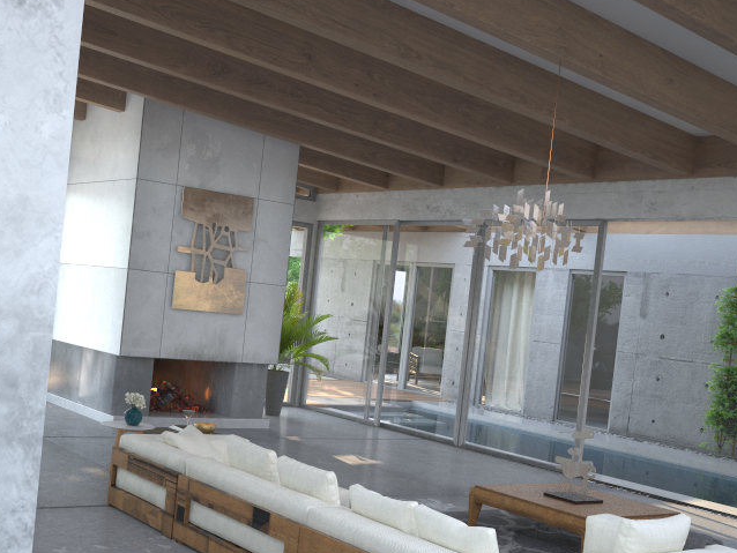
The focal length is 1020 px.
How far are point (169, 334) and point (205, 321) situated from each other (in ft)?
1.54

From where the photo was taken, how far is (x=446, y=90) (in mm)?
9620

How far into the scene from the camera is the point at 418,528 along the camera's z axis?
190 inches

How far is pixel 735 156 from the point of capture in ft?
31.8

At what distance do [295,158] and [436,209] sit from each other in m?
1.94

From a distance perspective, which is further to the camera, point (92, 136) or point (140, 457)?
point (92, 136)

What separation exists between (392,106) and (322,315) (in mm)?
4741

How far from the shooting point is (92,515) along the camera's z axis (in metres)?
6.68

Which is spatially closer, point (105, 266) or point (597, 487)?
point (597, 487)

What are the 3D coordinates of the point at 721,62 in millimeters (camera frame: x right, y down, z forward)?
(2625, -1586, 7886)

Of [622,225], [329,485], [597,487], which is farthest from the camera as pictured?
[622,225]

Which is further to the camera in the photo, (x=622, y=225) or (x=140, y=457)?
(x=622, y=225)

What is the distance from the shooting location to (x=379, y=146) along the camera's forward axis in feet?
39.9

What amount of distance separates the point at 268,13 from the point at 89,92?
4549mm

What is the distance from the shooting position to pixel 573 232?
1131 centimetres

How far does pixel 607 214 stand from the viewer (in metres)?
10.8

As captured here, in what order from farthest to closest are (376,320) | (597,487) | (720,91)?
(376,320) > (597,487) > (720,91)

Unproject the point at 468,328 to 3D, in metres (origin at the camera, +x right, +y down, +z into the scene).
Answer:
(1.20, 0.63, 12.42)

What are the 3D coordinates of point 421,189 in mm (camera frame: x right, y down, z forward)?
(661, -1093, 13126)

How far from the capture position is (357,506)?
5180mm

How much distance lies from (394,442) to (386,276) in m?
2.51

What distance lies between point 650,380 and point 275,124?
727 cm

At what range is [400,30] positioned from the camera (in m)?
7.74
